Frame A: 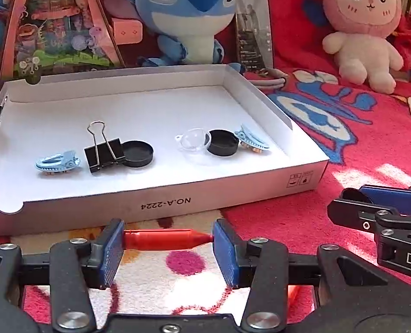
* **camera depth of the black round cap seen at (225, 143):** 33 centimeters
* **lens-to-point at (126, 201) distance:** 22 centimeters
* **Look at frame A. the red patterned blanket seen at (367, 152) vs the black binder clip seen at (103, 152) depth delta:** 9 centimeters
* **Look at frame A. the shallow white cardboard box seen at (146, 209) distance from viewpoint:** 23 centimeters
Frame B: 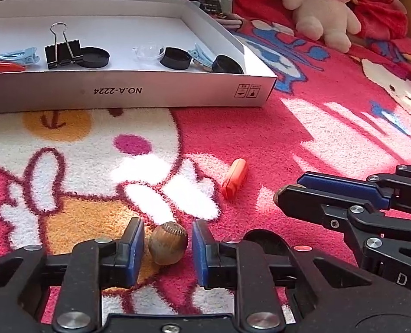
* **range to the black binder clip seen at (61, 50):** 26 centimeters
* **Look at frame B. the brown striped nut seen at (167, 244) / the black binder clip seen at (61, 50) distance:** 21 centimeters
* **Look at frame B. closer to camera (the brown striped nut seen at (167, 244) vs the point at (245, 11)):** The brown striped nut seen at (167, 244)
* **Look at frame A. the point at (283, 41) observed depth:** 57 centimeters
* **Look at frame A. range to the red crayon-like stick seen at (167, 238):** 15 centimeters
